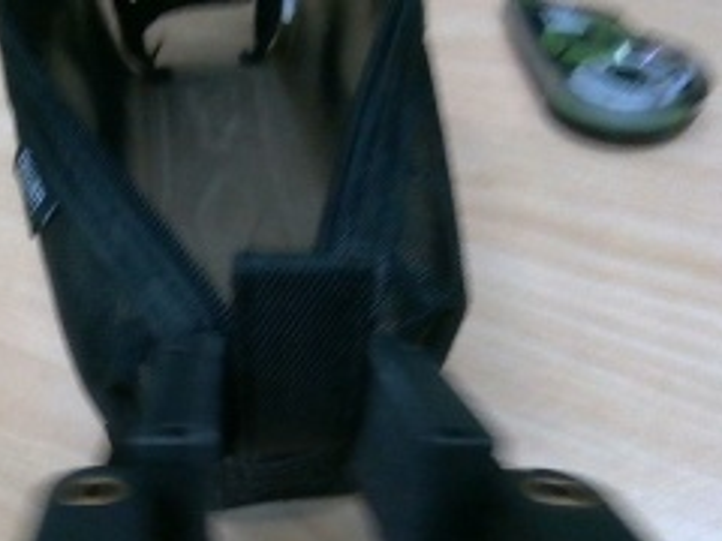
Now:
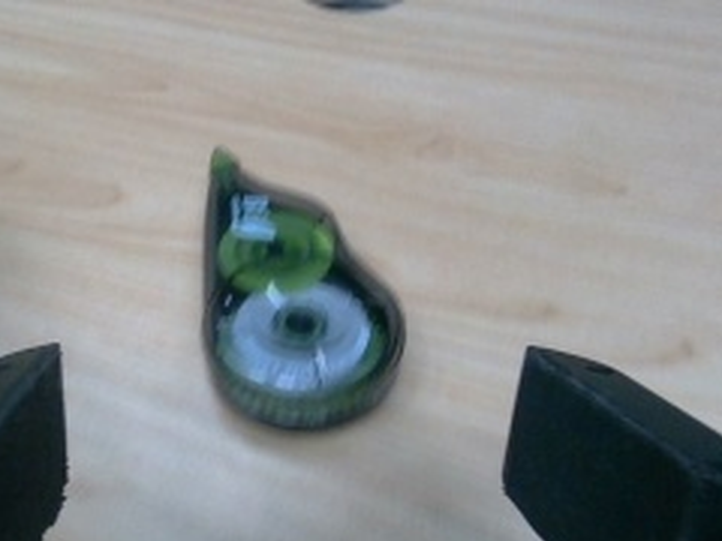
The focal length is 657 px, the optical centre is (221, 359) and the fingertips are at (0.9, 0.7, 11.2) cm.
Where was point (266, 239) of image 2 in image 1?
[577, 33]
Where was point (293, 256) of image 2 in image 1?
[603, 41]
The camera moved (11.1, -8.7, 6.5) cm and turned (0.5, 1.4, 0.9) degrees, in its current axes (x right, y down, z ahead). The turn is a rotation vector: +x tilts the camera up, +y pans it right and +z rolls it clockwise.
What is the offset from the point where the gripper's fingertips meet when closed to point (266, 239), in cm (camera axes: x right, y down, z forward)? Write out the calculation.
In image 1: (577, 33)
Lens distortion: small
Without the rotation = (577, 33) rotated by (-0.5, -1.4, -0.9) degrees = (550, 39)
Parallax in x = 550 − 266 = 284 px
Pixels from centre = 550 − 221 = 329 px
Depth = (focal length × move right − pixels from centre × move ahead) ÷ parallax = (657 × 11.1 − 329 × 6.5) ÷ 284 = (7292.7 − 2138.5) ÷ 284 = 5154.2 ÷ 284 = 18.1 cm
Right of the camera = (x − centre x) × depth ÷ focal length = (266 − 221) × 18.1 ÷ 657 = 1.2 cm
Down from the camera = (y − centre y) × depth ÷ focal length = (239 − 359) × 18.1 ÷ 657 = -3.3 cm
From the fingertips = (right, down, depth) − fingertips = (1.2, -3.3, 18.1) − (0.9, 0.7, 11.2) = (0.3, -4.0, 6.9) cm
Is that point where the fingertips would close? no
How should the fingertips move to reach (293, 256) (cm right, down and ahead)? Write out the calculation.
In image 1: (603, 41)
Lens distortion: small
Without the rotation = (603, 41) rotated by (-0.5, -1.4, -0.9) degrees = (575, 47)
Parallax in x = 575 − 293 = 282 px
Pixels from centre = 575 − 221 = 354 px
Depth = (focal length × move right − pixels from centre × move ahead) ÷ parallax = (657 × 11.1 − 354 × 6.5) ÷ 282 = (7292.7 − 2301) ÷ 282 = 4991.7 ÷ 282 = 17.7 cm
Right of the camera = (x − centre x) × depth ÷ focal length = (293 − 221) × 17.7 ÷ 657 = 1.9 cm
Down from the camera = (y − centre y) × depth ÷ focal length = (256 − 359) × 17.7 ÷ 657 = -2.8 cm
From the fingertips = (right, down, depth) − fingertips = (1.9, -2.8, 17.7) − (0.9, 0.7, 11.2) = (1.0, -3.5, 6.5) cm
Is that point where the fingertips would close? no
